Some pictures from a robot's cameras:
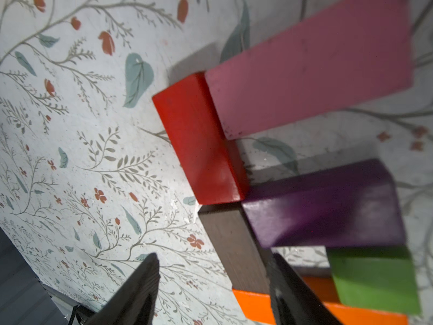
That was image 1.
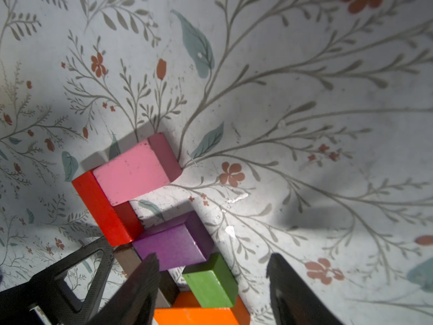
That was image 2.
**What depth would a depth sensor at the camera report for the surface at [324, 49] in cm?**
Relative to the camera, the surface at [324, 49] sits at a depth of 7.6 cm.

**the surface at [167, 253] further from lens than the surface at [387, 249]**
yes

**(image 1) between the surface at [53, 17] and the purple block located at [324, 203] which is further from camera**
Comparing how far the surface at [53, 17] and the purple block located at [324, 203] are from the camera, the farther is the surface at [53, 17].

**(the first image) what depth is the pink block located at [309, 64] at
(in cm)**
The camera sees the pink block located at [309, 64] at a depth of 5.8 cm.

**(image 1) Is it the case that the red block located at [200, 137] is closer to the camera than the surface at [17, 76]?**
yes

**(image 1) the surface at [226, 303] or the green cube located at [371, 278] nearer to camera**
Comparing the surface at [226, 303] with the green cube located at [371, 278], the nearer to the camera is the green cube located at [371, 278].

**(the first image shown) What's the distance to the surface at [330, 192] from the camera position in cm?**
The depth of the surface at [330, 192] is 7.4 cm.

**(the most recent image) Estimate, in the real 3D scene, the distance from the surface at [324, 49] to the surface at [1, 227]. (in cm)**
The direct distance between the surface at [324, 49] and the surface at [1, 227] works out to 44.0 cm.

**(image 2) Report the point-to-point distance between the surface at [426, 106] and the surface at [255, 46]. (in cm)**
distance from the surface at [426, 106] to the surface at [255, 46] is roughly 7.2 cm

